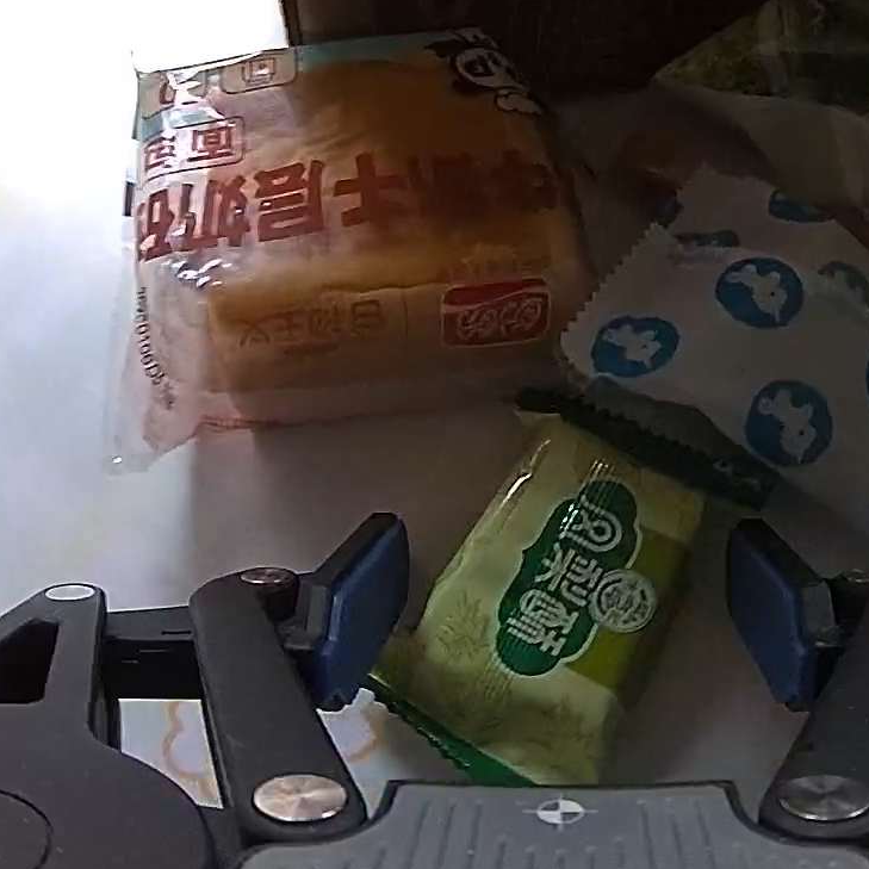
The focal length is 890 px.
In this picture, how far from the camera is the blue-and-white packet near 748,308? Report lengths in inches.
6.4in
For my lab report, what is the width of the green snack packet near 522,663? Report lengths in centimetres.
3.8cm
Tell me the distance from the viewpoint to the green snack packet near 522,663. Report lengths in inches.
5.5in
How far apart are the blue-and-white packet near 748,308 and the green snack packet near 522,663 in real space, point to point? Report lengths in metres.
0.075m
